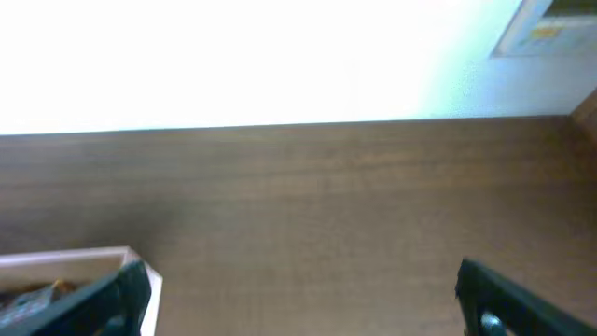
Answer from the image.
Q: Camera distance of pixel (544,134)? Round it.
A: 54 centimeters.
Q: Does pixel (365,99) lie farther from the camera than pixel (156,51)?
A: Yes.
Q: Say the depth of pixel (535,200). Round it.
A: 46 centimeters.
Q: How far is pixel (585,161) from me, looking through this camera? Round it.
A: 51 centimeters.
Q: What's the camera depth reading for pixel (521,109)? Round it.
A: 55 centimeters.
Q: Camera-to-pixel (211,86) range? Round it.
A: 47 centimeters.
